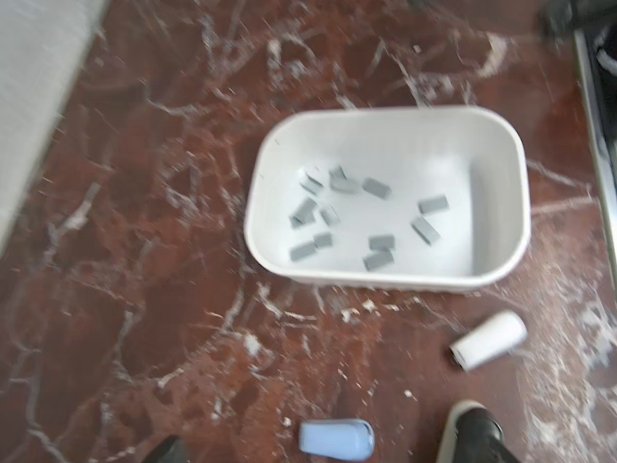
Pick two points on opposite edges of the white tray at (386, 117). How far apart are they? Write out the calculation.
True span ≈ 24.8 cm
Opposite edges: (248, 199), (529, 199)
Span in the image = 529 - 248 = 281 px
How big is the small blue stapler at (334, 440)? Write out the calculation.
True span ≈ 6.3 cm
Opposite edges: (299, 440), (375, 440)
Span in the image = 375 - 299 = 76 px
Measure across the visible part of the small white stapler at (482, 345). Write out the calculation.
True span ≈ 6.3 cm
Opposite edges: (457, 363), (522, 319)
Span in the image = √((522 - 457)² + (363 - 319)²) = 78 px
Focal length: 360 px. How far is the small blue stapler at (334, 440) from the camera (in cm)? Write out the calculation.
Depth = focal length · true span / span in the image = 360 · 6.3 / 76 = 29.8 cm
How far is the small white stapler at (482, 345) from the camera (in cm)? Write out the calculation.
Depth = focal length · true span / span in the image = 360 · 6.3 / 78 = 29.1 cm
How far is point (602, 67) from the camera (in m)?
0.387
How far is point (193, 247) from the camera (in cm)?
41.8
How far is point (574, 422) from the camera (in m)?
0.295
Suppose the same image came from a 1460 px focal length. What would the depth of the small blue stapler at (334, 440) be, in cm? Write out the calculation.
Depth = focal length · true span / span in the image = 1460 · 6.3 / 76 = 121.0 cm
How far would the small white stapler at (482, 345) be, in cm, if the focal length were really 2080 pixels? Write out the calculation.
Depth = focal length · true span / span in the image = 2080 · 6.3 / 78 = 168.0 cm
